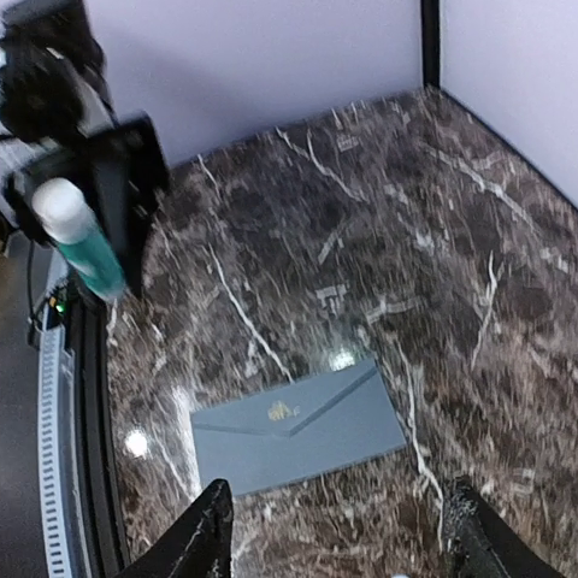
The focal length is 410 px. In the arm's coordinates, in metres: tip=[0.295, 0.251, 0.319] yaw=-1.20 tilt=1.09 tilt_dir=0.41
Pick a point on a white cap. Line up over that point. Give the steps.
White cap: at (63, 211)
Where the gripper would land: (370, 542)
Gap right in the image ≈ -0.097 m
Gap up in the image ≈ 0.086 m
Image right, in the arm's axes = (cos(yaw), sin(yaw)) = (cos(-1.20), sin(-1.20)) = (0.362, -0.932)
Image up, in the arm's axes = (-sin(yaw), cos(yaw)) = (0.932, 0.362)
Move = gap right × image right + gap up × image up = -0.097 × (0.362, -0.932) + 0.086 × (0.932, 0.362) = (0.045, 0.122) m
Goal = tip + move = (0.295, 0.251) + (0.045, 0.122) = (0.340, 0.373) m
Length of the move = √(0.045² + 0.122²) = 0.130 m
Lined up to begin with (within 0.02 m)? 0.130 ≥ 0.02, so no
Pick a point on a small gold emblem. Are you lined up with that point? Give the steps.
Small gold emblem: at (279, 410)
Where the gripper would land: (370, 542)
Gap right in the image ≈ -0.092 m
Gap up in the image ≈ 0.142 m
Image right, in the arm's axes = (cos(yaw), sin(yaw)) = (cos(-1.20), sin(-1.20)) = (0.362, -0.932)
Image up, in the arm's axes = (-sin(yaw), cos(yaw)) = (0.932, 0.362)
Move = gap right × image right + gap up × image up = -0.092 × (0.362, -0.932) + 0.142 × (0.932, 0.362) = (0.099, 0.137) m
Goal = tip + move = (0.295, 0.251) + (0.099, 0.137) = (0.394, 0.388) m
Length of the move = √(0.099² + 0.137²) = 0.169 m
Lined up (within 0.02 m)? 0.169 ≥ 0.02, so no
